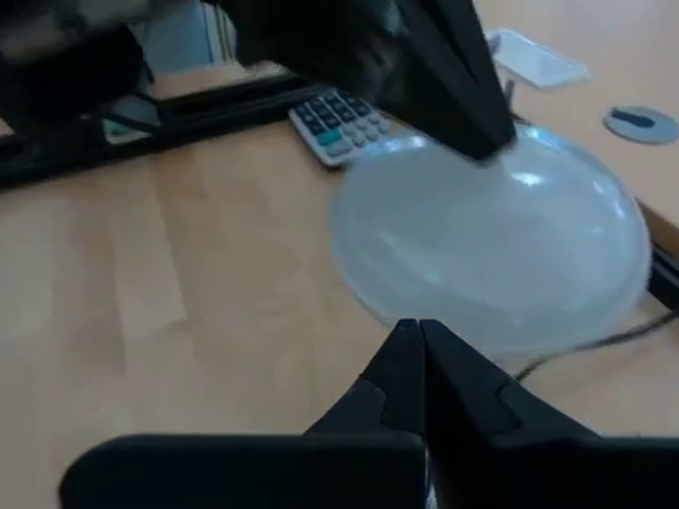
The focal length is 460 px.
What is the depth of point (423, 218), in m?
0.136
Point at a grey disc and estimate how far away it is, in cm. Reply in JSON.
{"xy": [641, 125], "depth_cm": 48.1}
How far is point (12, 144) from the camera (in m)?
0.439
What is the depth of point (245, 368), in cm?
29.0
